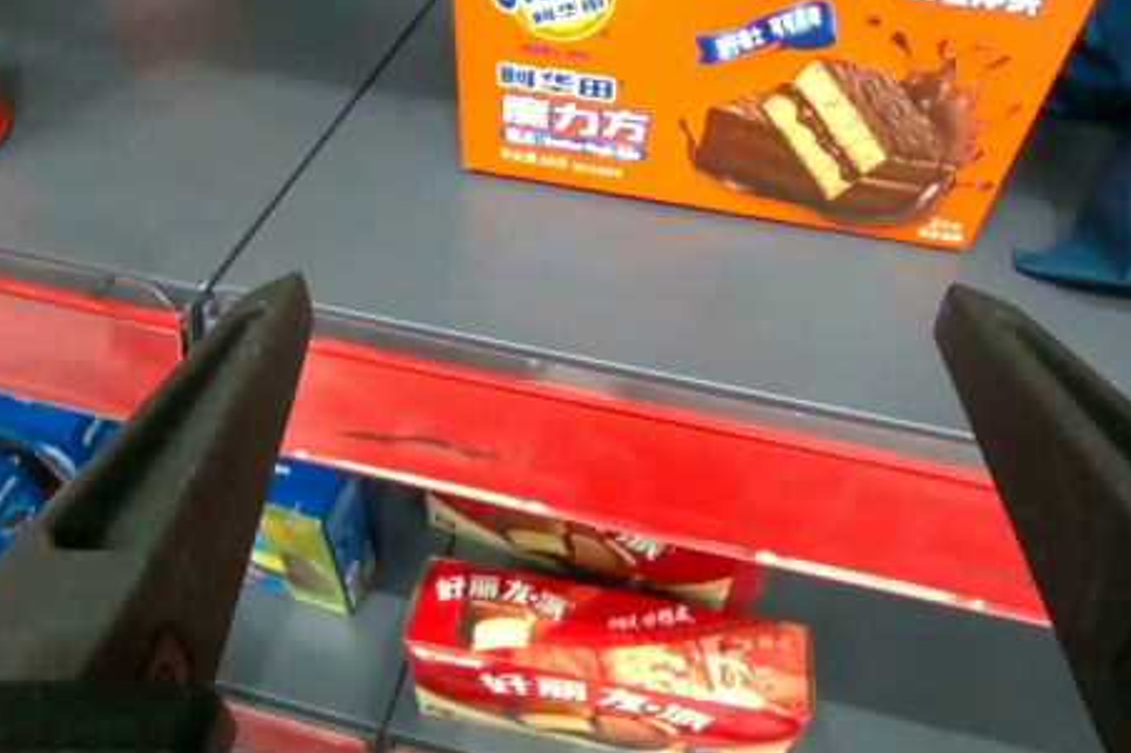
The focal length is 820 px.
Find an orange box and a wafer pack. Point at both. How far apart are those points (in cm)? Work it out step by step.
Orange box: pixel (779, 53), depth ≈ 24.3 cm
Wafer pack: pixel (601, 656), depth ≈ 47.8 cm
Difference across the image ≈ 27.8 cm
Depth difference = 47.8 − 24.3 = 23.5 cm
Straight-line distance = √(difference across the image² + depth difference²) = √(27.8² + 23.5²) = 36.4 cm
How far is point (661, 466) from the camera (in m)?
0.240
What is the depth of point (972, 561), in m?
0.235
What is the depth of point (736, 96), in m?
0.255
